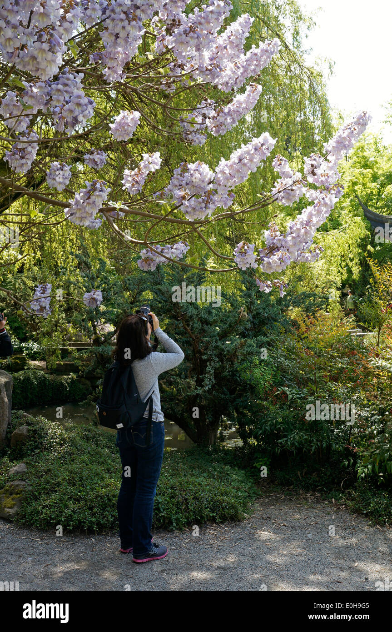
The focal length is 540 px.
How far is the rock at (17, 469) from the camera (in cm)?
551.6
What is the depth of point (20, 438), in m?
6.29
